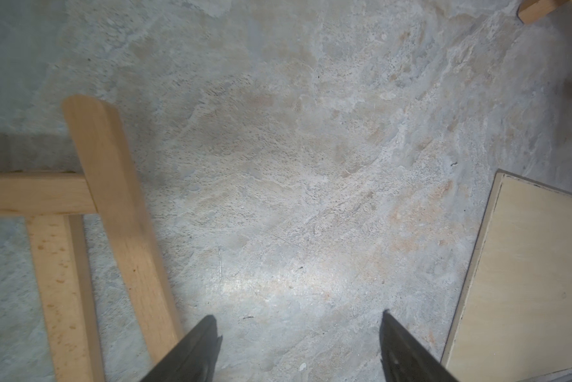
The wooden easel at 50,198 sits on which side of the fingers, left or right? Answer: Left, as far as I can tell.
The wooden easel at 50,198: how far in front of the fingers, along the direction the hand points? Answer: I'd say 1.4in.
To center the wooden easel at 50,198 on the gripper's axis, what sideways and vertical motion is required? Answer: You'd move 5.0in left and 1.5in up.
